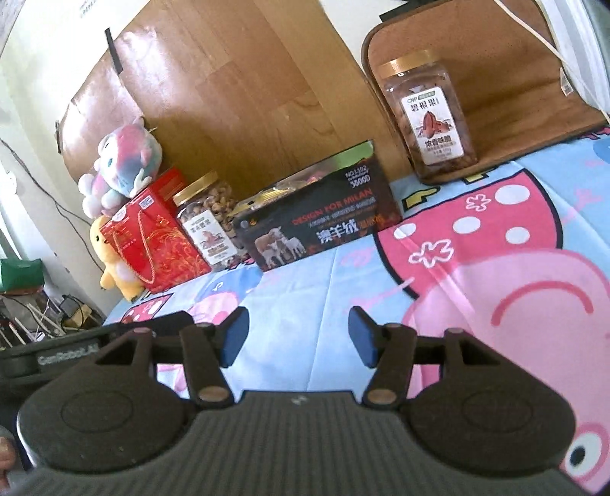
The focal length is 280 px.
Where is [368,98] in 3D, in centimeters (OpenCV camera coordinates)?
(11.7, -23.8, 41.3)

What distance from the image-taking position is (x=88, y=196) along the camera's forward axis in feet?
1.55

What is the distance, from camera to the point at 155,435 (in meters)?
0.04

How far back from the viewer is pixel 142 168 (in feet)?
1.49

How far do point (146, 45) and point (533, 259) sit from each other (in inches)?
26.42

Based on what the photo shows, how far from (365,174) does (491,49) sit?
335 mm

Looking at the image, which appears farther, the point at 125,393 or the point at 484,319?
the point at 484,319

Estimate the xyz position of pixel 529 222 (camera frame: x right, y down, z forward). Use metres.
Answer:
(0.203, -0.019, 0.186)

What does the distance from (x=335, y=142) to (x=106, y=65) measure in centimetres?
54.2

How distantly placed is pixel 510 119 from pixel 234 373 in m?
0.53

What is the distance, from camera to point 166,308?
0.46 metres

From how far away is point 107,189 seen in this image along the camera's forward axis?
0.47 m

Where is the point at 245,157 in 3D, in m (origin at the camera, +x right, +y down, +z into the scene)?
(-0.097, -0.164, 0.516)

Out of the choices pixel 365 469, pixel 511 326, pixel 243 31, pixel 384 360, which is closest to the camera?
pixel 365 469

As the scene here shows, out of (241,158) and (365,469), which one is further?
(241,158)

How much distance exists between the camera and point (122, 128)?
45.4cm

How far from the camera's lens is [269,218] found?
0.34 meters

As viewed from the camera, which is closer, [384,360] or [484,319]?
[384,360]

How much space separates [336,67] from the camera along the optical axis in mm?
393

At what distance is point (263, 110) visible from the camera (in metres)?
0.46

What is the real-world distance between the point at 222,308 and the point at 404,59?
15.76 inches

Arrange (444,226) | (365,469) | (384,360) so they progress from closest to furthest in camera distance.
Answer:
1. (365,469)
2. (384,360)
3. (444,226)

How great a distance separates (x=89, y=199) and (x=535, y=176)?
733 millimetres
